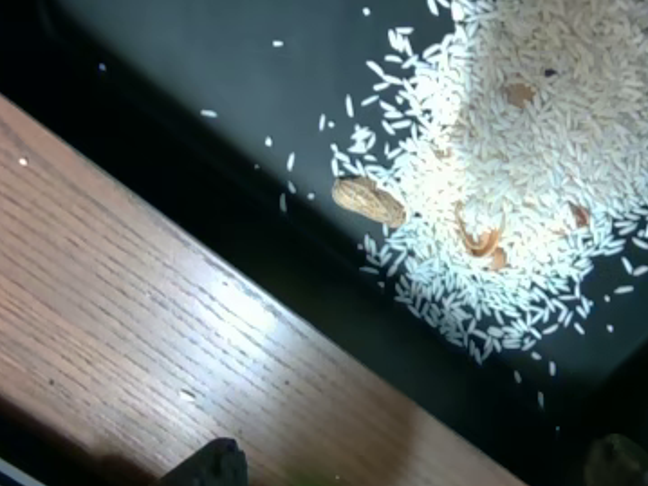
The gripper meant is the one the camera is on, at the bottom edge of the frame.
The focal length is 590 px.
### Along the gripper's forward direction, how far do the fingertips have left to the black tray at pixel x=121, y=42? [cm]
Still 14.3 centimeters.

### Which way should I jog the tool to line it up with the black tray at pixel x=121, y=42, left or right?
Left for the black tray at pixel x=121, y=42.

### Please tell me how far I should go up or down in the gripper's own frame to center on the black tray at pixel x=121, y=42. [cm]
Move 5.2 centimeters up.

